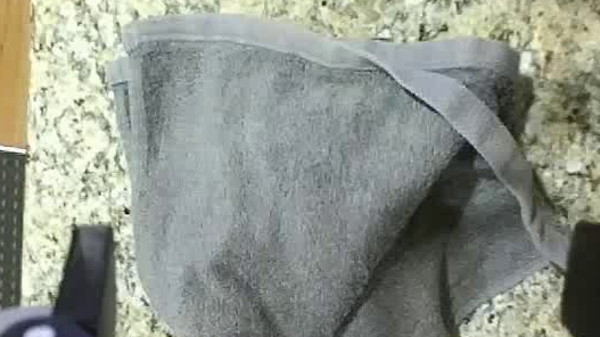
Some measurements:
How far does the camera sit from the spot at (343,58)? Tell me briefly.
That's 51.9 cm.
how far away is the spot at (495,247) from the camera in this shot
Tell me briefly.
Its depth is about 57.1 cm.
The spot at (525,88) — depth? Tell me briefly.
55.1 cm from the camera.
